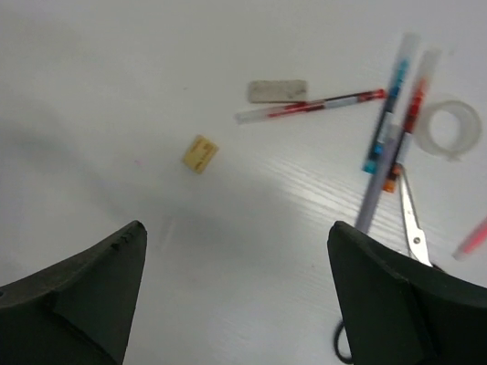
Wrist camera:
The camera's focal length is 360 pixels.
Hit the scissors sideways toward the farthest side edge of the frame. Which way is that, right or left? left
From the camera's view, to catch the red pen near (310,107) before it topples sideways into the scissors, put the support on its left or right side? right
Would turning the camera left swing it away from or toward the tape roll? away from
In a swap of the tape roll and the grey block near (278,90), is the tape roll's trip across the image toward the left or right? left
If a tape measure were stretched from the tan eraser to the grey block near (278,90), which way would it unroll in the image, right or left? right
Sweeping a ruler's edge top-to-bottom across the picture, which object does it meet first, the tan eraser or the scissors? the tan eraser
